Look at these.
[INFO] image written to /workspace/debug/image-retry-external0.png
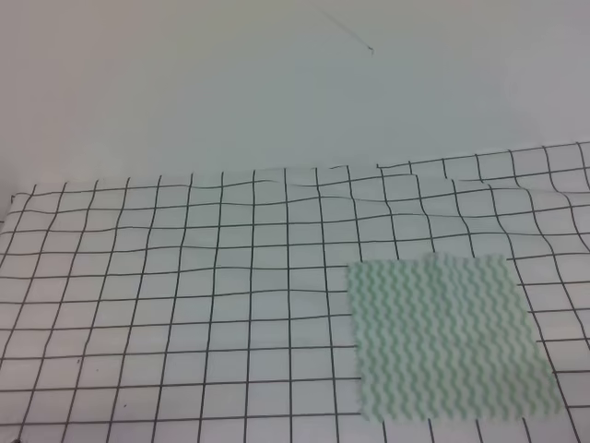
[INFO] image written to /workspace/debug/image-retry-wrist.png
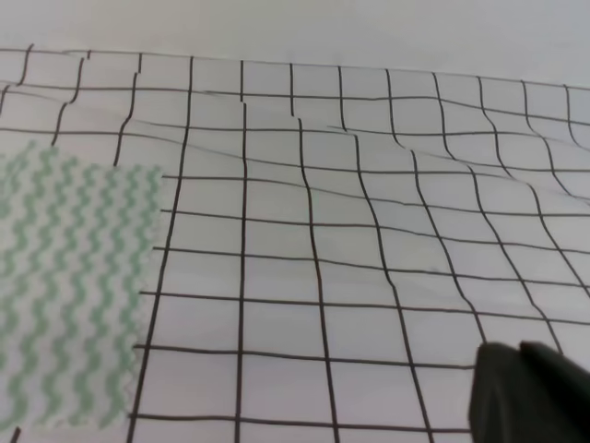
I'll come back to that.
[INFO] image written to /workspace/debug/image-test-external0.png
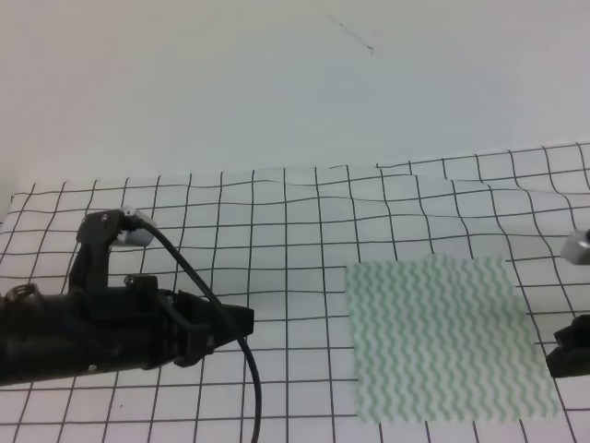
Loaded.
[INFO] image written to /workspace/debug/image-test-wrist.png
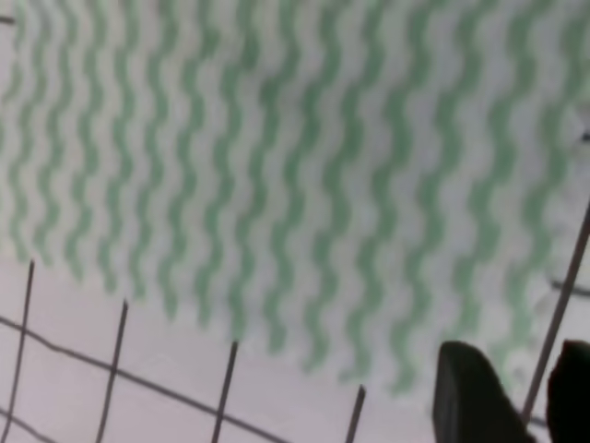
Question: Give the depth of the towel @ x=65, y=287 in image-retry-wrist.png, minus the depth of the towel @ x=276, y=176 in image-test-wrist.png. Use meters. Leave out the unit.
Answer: 0.139

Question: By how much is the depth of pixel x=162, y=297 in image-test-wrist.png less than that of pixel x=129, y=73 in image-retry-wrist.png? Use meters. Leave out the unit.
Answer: 0.310

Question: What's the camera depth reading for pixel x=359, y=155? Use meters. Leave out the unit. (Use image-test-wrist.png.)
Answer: 0.195

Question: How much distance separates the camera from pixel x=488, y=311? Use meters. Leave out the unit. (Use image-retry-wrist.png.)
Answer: 0.389

